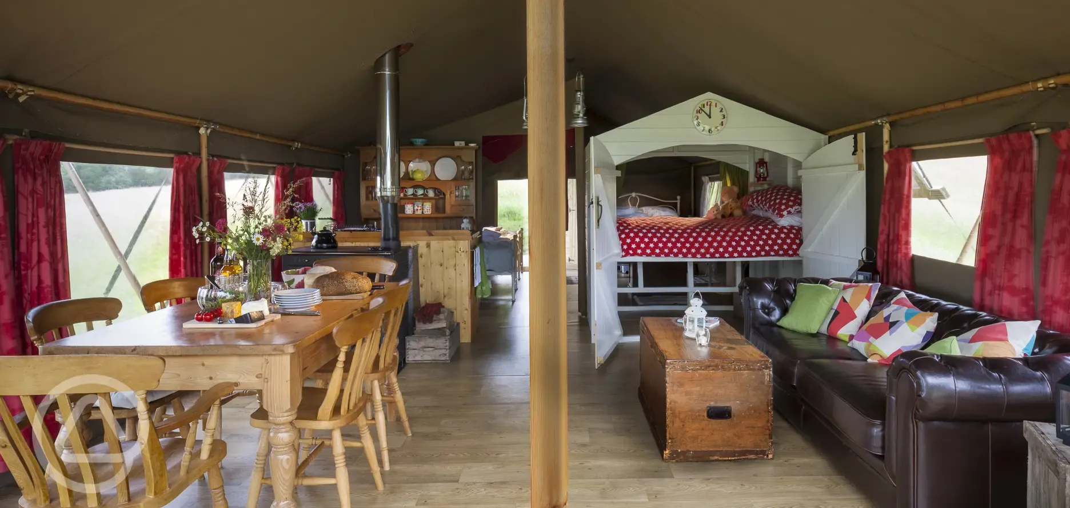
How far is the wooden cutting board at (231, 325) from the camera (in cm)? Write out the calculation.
Edges: (182, 326), (280, 318)
True size: about 36.8 cm
Apparent size = sqrt((280 - 182)^2 + (326 - 318)^2) = 98 px
Focal length: about 650 px
Depth = focal length * true size / apparent size = 650 * 36.8 / 98 = 244.1 cm
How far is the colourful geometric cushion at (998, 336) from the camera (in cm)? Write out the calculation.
Edges: (957, 341), (1035, 338)
True size: about 30.9 cm
Apparent size = sqrt((1035 - 957)^2 + (341 - 338)^2) = 78 px
Depth = focal length * true size / apparent size = 650 * 30.9 / 78 = 257.5 cm
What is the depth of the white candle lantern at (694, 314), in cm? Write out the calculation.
Edges: (699, 292), (685, 336)
True size: about 24.4 cm
Apparent size = sqrt((699 - 685)^2 + (336 - 292)^2) = 46 px
Depth = focal length * true size / apparent size = 650 * 24.4 / 46 = 344.8 cm
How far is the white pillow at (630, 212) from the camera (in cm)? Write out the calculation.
Edges: (616, 215), (647, 215)
True size: about 36.9 cm
Apparent size = 647 - 616 = 31 px
Depth = focal length * true size / apparent size = 650 * 36.9 / 31 = 773.7 cm
